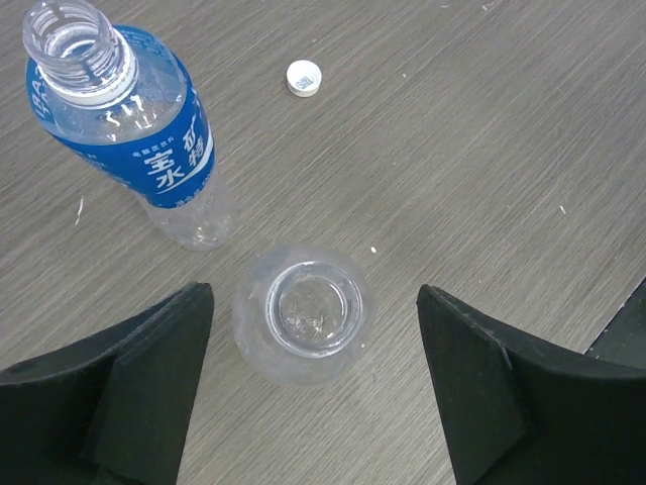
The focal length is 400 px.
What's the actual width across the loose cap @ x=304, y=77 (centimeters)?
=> 3.2 centimeters
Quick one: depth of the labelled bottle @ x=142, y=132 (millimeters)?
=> 155 millimeters
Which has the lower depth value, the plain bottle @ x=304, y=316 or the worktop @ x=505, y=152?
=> the plain bottle
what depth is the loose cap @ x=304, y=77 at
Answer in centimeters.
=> 35.5 centimeters
